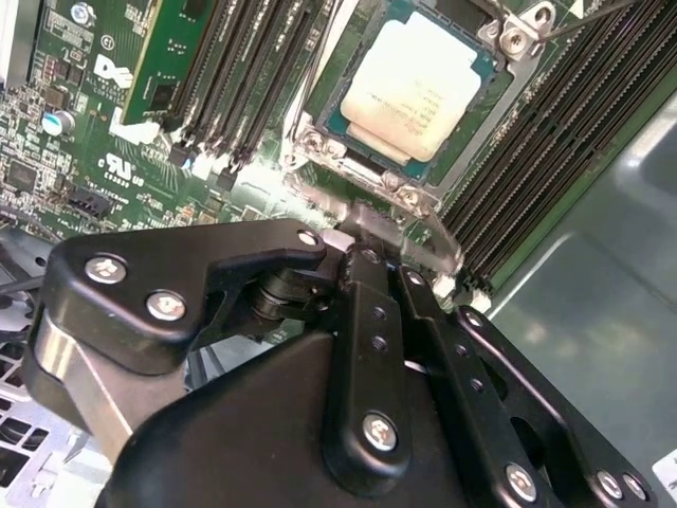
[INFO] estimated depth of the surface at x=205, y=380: 18.1 cm
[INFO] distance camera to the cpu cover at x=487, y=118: 16.7 cm
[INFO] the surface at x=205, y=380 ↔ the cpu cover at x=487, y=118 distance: 16.0 cm
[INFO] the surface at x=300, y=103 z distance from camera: 16.6 cm
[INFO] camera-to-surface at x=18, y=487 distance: 17.4 cm
